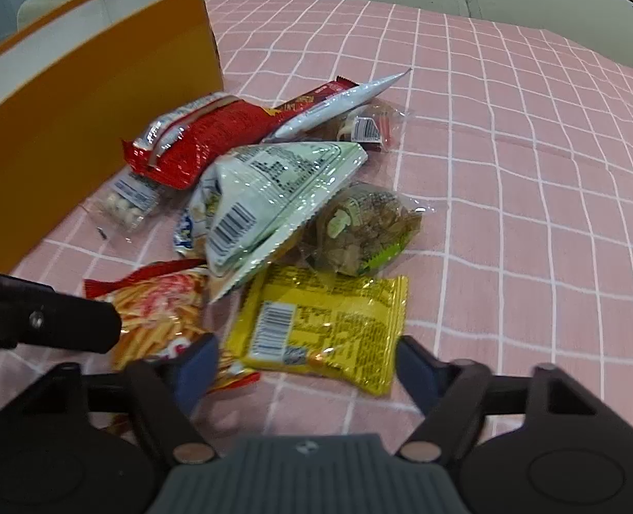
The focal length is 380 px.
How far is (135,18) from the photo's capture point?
0.224 metres

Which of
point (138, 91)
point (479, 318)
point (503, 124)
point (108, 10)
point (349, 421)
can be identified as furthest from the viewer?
point (108, 10)

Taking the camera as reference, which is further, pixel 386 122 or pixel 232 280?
pixel 386 122

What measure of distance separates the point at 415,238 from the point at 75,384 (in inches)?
8.11

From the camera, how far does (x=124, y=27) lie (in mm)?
222

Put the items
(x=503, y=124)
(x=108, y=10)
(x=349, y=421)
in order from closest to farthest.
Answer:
(x=349, y=421), (x=503, y=124), (x=108, y=10)

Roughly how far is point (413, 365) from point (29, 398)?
0.105m

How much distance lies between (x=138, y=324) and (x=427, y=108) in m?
0.283

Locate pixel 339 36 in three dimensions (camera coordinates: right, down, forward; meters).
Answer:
(0.028, -0.254, 0.397)

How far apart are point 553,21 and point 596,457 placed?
2.250ft

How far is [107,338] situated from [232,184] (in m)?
0.102

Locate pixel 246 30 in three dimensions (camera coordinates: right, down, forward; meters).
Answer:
(-0.087, -0.284, 0.422)

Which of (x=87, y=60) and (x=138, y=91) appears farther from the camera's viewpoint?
(x=138, y=91)

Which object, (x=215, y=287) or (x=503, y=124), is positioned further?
(x=503, y=124)

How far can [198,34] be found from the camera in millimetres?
278

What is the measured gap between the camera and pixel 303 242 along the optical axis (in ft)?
0.687

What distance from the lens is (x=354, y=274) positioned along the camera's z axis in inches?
8.16

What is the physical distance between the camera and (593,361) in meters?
0.185

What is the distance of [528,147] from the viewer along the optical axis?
11.15 inches

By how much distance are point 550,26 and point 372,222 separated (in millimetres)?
549

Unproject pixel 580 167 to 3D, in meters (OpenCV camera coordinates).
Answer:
(0.225, -0.075, 0.268)

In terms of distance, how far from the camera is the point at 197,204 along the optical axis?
21.4cm

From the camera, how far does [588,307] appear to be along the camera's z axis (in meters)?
0.203
